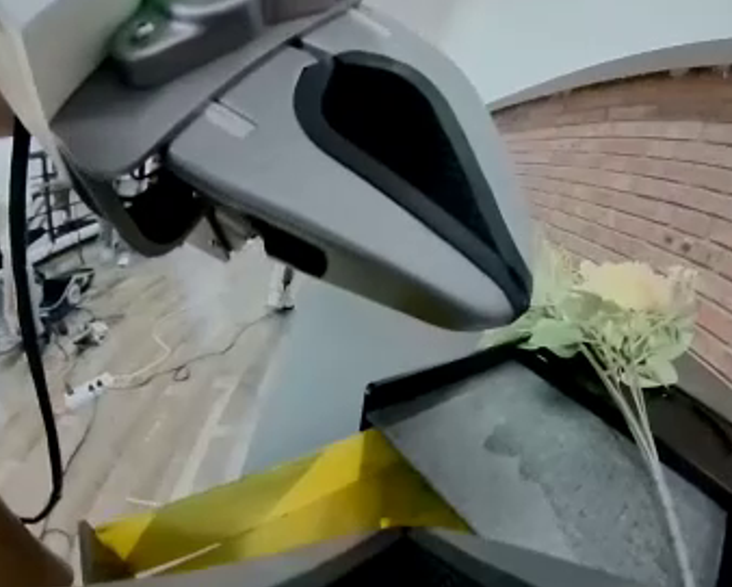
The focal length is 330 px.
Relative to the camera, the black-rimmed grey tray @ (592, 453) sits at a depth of 15.3 centimeters.
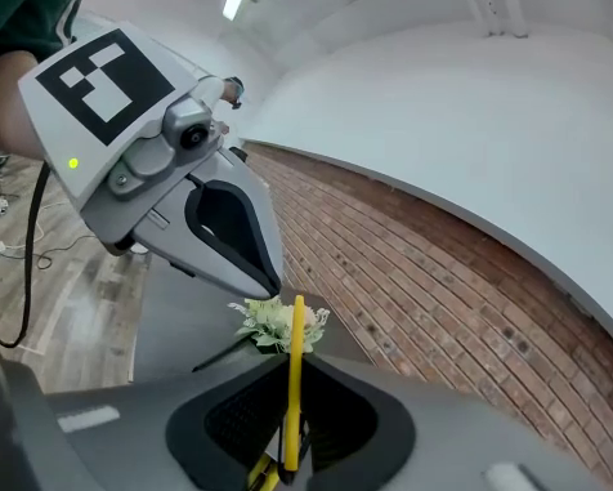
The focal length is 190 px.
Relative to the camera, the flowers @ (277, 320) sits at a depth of 37.6 centimeters.
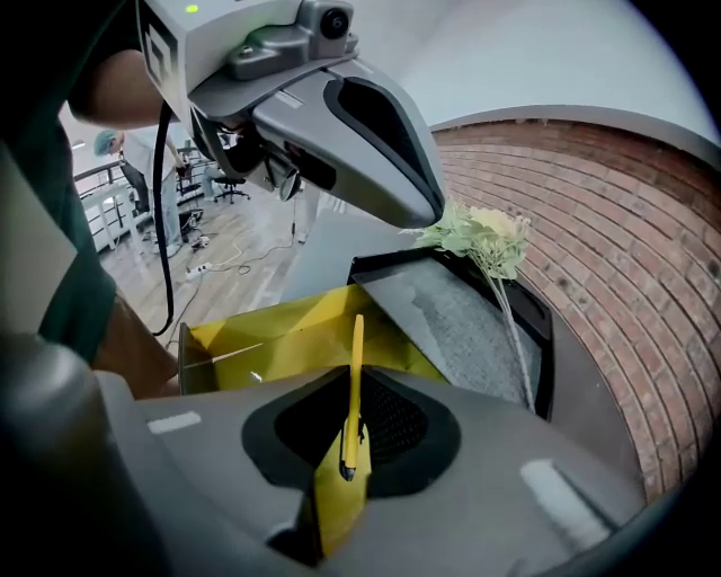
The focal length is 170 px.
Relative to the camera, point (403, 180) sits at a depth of 7.2 centimeters.
